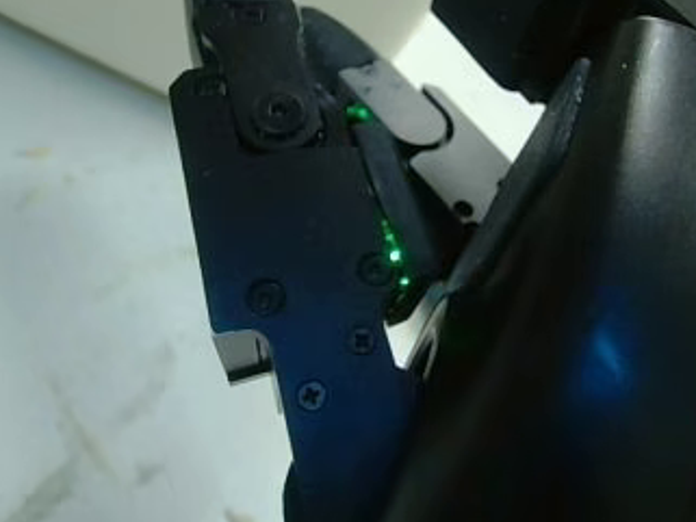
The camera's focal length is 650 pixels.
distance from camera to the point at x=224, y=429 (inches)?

6.9

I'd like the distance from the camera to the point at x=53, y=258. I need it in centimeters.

17.7

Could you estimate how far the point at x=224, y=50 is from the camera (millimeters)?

86

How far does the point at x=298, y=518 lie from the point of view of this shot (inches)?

2.8

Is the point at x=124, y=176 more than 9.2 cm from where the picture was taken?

Yes.

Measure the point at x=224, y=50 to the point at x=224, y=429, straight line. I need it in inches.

4.5

